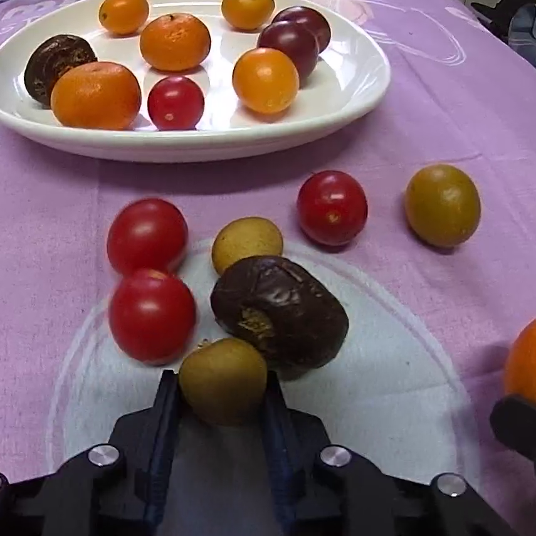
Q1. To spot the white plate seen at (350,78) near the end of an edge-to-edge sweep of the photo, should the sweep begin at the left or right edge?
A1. left

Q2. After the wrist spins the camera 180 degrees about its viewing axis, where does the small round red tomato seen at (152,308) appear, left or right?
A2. right

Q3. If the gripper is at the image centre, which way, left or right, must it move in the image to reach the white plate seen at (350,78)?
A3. right

